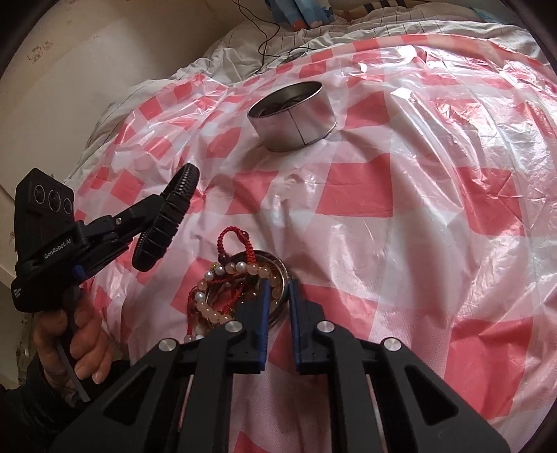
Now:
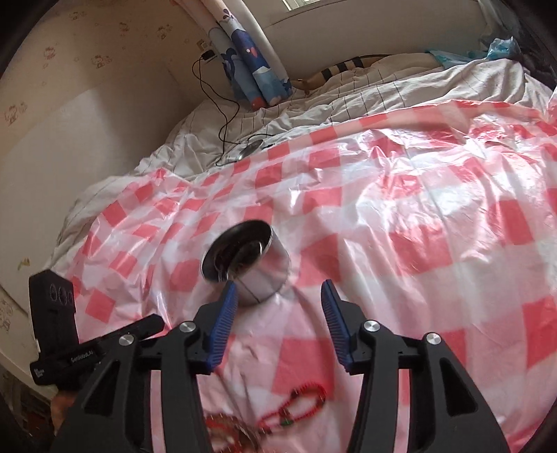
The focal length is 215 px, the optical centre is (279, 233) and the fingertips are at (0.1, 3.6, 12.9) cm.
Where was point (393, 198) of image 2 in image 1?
[433, 85]
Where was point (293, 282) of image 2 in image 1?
[340, 128]
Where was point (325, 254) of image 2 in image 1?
[372, 104]
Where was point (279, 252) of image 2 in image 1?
[326, 106]
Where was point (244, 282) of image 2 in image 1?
[293, 117]
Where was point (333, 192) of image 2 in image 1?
[376, 76]
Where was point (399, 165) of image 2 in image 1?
[437, 69]
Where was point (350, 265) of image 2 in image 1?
[397, 108]
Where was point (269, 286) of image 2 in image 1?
[316, 133]
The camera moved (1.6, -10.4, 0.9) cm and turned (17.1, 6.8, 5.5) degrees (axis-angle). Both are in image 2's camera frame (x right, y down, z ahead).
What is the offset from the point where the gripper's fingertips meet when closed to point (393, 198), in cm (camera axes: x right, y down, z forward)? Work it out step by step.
Same point in image 1: (433, 85)
Lens distortion: too large to triangulate
Estimated depth ≈ 23.2 cm
Right of the camera ≈ 13.8 cm
Down from the camera ≈ -4.3 cm
From the fingertips = (right, down, depth) − fingertips = (13.8, -4.3, 23.2) − (0.1, 3.6, 12.9) = (13.7, -7.9, 10.3) cm
Between the fingers? no
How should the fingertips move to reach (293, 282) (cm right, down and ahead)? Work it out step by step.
Same point in image 1: (340, 128)
Lens distortion: too large to triangulate
Estimated depth ≈ 22.6 cm
Right of the camera = (x − centre x) × depth / focal length = (293 − 279) × 22.6 / 215 = 1.5 cm
Down from the camera = (y − centre y) × depth / focal length = (282 − 233) × 22.6 / 215 = 5.2 cm
From the fingertips = (right, down, depth) − fingertips = (1.5, 5.2, 22.6) − (0.1, 3.6, 12.9) = (1.4, 1.6, 9.7) cm
Between the fingers? no
